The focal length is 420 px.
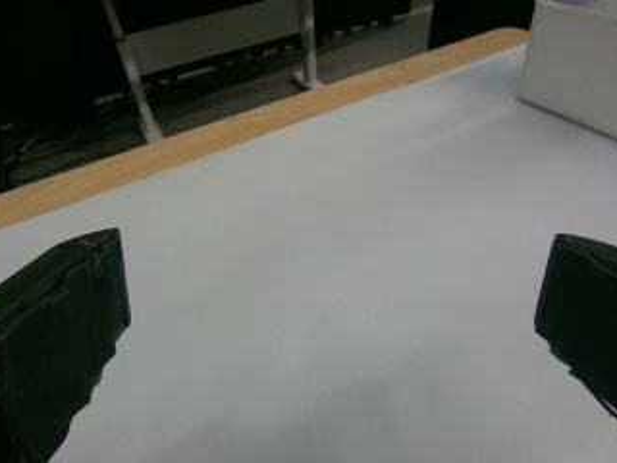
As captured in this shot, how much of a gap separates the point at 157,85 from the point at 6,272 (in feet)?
6.47

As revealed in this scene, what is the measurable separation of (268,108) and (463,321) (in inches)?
13.98

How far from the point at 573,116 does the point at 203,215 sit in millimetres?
347

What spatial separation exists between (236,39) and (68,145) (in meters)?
0.82

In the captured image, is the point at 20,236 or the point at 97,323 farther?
the point at 20,236

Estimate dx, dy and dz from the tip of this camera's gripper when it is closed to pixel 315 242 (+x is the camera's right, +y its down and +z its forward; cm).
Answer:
(-0.1, 0.0, 18.8)

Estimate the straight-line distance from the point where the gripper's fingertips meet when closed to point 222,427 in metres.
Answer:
0.14

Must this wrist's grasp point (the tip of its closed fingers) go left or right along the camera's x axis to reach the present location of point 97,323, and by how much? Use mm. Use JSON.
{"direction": "left", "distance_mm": 44}

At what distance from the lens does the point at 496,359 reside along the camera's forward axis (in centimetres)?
22.7

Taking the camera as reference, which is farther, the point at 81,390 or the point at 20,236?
the point at 20,236

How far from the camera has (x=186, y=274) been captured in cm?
28.5

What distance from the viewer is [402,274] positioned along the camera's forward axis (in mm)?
274

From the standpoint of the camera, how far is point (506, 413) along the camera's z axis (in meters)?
0.21

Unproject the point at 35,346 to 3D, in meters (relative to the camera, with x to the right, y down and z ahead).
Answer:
(-0.040, 0.017, 0.060)

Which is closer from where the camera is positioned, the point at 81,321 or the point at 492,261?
the point at 81,321

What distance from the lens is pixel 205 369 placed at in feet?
0.76

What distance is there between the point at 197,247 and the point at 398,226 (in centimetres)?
14.7

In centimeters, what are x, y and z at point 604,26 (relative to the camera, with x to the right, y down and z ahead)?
(23.6, -16.4, 34.0)

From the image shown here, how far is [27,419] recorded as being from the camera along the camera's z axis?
0.192 ft

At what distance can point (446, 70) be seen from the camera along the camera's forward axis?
55.2cm

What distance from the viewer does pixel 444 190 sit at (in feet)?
1.10

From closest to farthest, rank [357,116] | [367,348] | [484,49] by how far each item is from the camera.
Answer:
[367,348] < [357,116] < [484,49]

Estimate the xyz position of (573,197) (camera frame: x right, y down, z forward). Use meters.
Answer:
(0.200, -0.025, 0.322)

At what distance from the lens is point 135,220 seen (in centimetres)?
32.9

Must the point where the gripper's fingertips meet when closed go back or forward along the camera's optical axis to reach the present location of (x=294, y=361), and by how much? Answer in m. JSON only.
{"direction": "forward", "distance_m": 0.118}

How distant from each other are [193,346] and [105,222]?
5.89 inches

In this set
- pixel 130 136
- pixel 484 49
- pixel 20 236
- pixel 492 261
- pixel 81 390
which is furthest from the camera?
pixel 130 136
